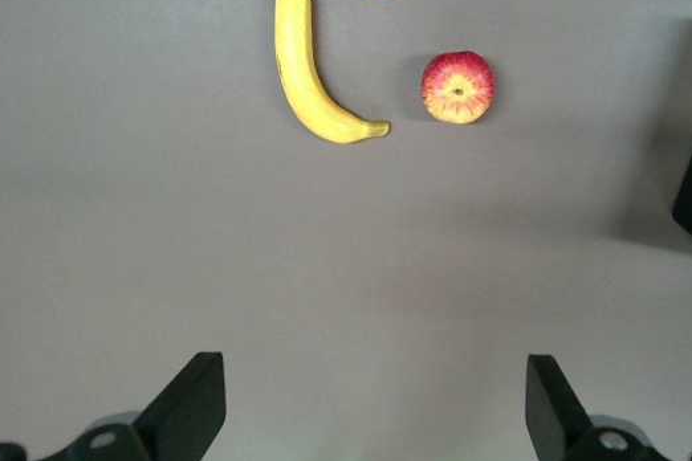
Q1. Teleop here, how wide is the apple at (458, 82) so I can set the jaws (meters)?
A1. Roughly 0.071 meters.

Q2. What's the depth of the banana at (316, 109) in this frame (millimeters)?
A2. Roughly 540 millimeters.

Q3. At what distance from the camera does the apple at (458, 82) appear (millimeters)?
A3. Roughly 504 millimeters.

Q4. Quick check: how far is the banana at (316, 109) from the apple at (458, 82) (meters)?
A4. Roughly 0.151 meters.

